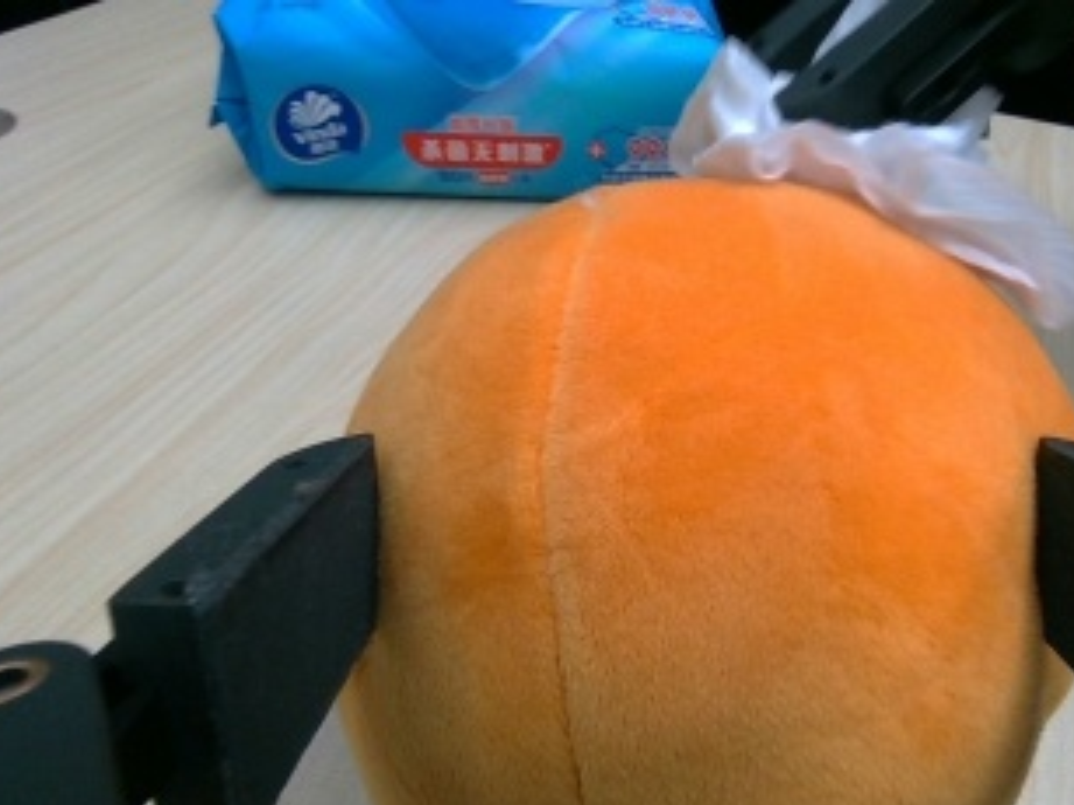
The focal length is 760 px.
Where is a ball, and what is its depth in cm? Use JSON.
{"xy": [715, 526], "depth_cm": 7.7}
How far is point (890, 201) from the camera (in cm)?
11.8
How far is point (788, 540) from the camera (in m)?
0.077
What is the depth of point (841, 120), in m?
0.126
